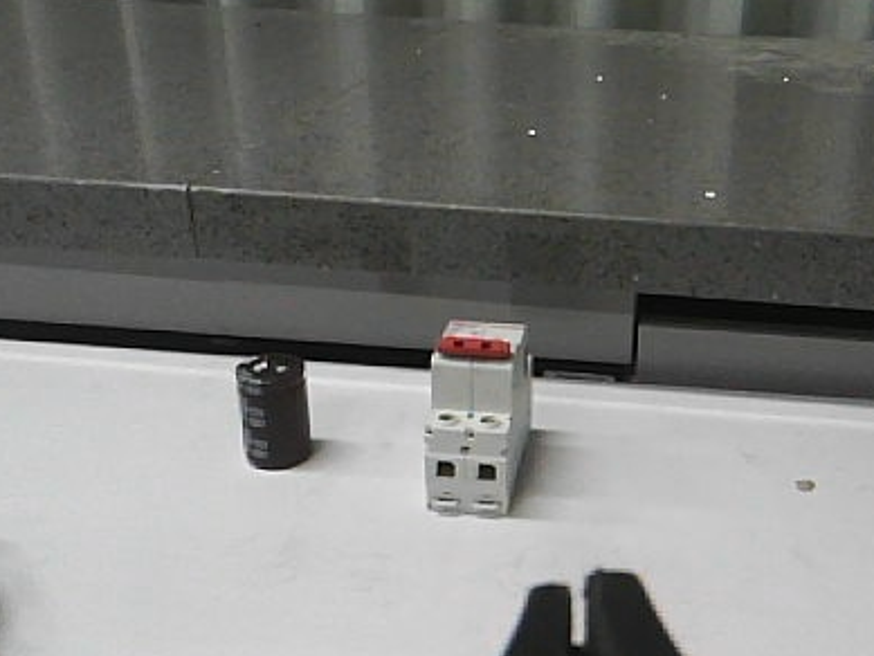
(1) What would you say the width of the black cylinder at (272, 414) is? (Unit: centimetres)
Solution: 2.9cm
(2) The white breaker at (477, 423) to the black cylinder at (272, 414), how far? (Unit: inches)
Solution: 3.8in
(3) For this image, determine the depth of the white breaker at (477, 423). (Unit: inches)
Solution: 18.3in
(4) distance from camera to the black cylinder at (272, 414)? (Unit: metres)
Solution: 0.490m
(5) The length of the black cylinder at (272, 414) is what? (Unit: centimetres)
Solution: 5.2cm
